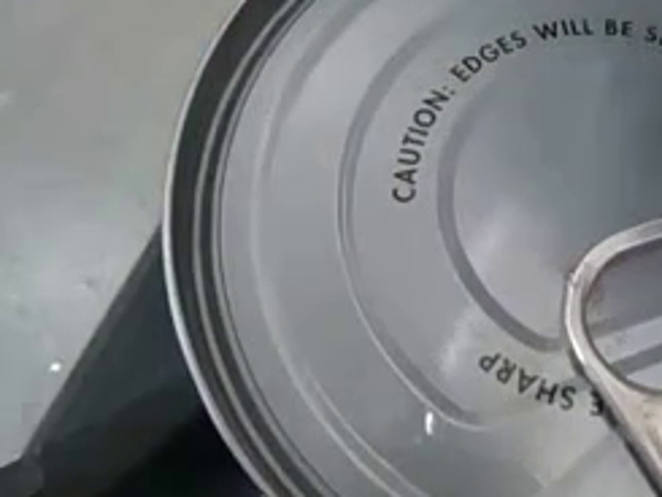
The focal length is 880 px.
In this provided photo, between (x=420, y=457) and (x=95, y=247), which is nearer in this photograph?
(x=420, y=457)

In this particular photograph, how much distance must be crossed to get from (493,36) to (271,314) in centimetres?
3.3

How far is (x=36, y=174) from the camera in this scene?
123.5 cm

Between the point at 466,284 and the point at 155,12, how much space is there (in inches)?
49.92

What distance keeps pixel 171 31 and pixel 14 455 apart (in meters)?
0.58

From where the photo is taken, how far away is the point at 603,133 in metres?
0.08

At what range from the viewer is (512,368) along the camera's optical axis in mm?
73

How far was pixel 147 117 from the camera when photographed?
48.31 inches

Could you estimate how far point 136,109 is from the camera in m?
1.23

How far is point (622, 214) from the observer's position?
0.244 ft

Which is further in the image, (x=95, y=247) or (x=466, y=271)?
(x=95, y=247)

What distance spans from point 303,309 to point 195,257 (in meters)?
0.01

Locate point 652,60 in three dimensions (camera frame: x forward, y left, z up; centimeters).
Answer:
(7.9, -3.0, 1.8)

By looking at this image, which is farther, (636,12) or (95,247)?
(95,247)

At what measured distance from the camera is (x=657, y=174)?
75 mm

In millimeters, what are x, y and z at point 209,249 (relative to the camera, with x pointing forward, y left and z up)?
(80, 10, 0)

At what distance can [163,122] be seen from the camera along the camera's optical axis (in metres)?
1.22

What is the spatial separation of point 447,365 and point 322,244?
0.050 feet

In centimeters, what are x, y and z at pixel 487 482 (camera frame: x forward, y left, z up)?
(7.1, -1.3, -1.9)

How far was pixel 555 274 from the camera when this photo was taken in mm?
74

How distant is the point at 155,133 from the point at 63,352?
301 millimetres
